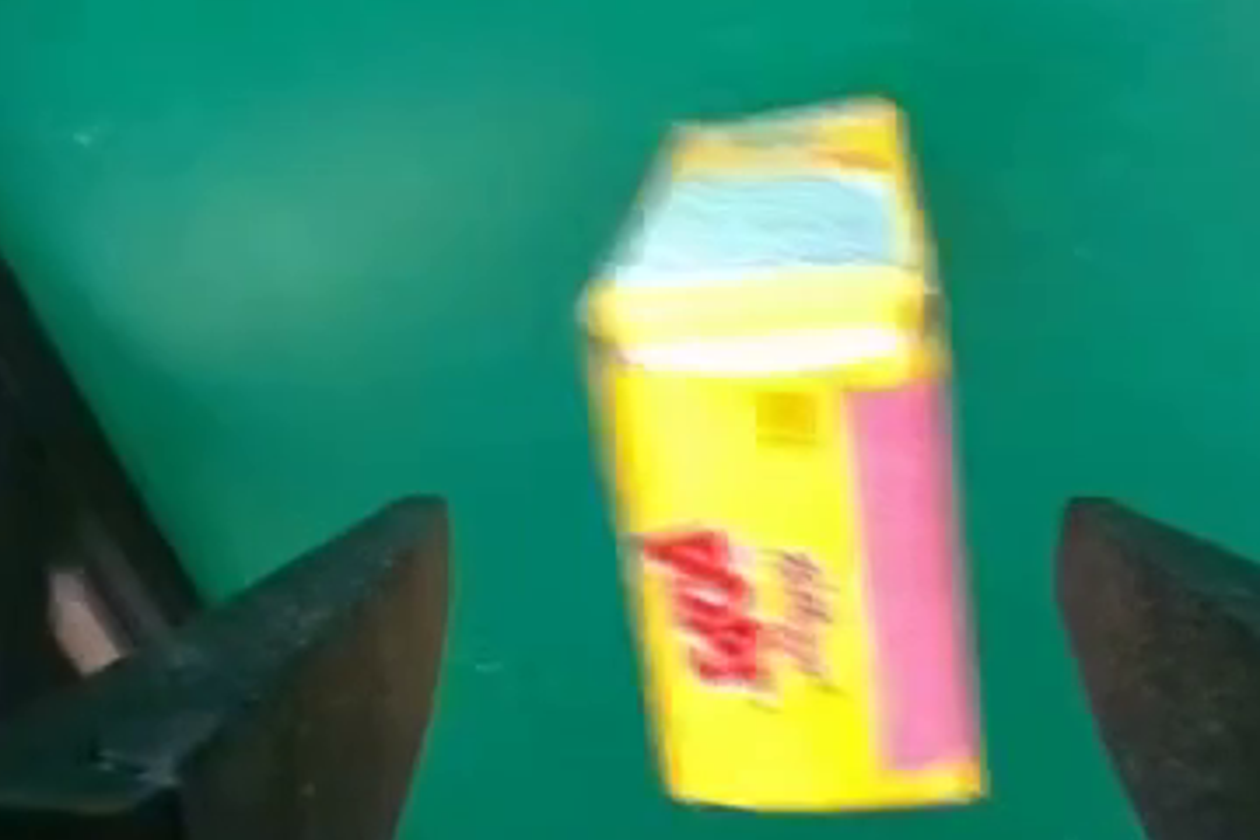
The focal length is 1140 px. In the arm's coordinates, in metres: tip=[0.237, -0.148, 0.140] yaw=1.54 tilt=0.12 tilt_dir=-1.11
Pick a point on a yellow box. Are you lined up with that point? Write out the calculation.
Yellow box: pixel (764, 288)
Going straight down, the gripper lands at: (764, 428)
Offset right in the image ≈ 0.000 m
Offset up in the image ≈ 0.015 m
Image right, in the arm's axes = (cos(yaw), sin(yaw)) = (cos(1.54), sin(1.54)) = (0.031, 1.000)
Image up, in the arm's axes = (-sin(yaw), cos(yaw)) = (-1.000, 0.031)
Move = offset right * image right + offset up * image up = 0.000 * (0.031, 1.000) + 0.015 * (-1.000, 0.031) = (-0.015, 0.000) m
Goal = tip + move = (0.237, -0.148) + (-0.015, 0.000) = (0.222, -0.148) m
Distance to move = sqrt((-0.015)^2 + 0.000^2) = 0.015 m
Lined up (within 0.02 m)? 0.015 < 0.02, so yes
